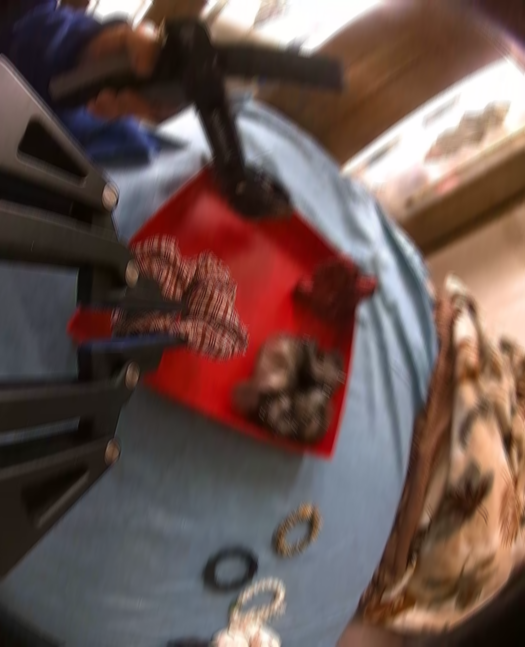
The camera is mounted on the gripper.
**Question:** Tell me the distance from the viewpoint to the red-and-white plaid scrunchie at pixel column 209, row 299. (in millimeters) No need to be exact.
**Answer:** 130 millimetres

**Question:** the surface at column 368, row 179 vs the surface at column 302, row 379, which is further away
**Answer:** the surface at column 368, row 179

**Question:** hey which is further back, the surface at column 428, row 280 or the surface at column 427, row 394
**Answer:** the surface at column 428, row 280

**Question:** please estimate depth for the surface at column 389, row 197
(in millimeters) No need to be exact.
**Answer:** 851 millimetres

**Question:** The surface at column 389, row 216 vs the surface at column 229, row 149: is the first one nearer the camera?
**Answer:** no

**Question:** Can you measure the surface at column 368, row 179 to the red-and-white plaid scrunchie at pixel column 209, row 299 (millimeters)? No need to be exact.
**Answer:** 1056 millimetres

